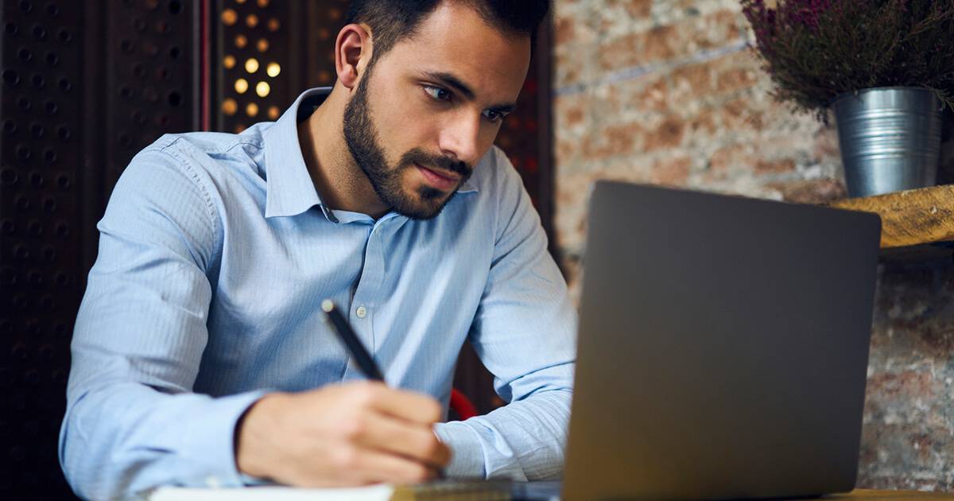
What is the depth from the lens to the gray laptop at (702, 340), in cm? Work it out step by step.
Opposite edges: (712, 192), (712, 500)
True span parallel to the image plane ~ 26.5 cm
Span in pixels = 500 - 192 = 308 px
Focal length ~ 940 px
Depth = focal length * true span / span in pixels = 940 * 26.5 / 308 = 80.9 cm
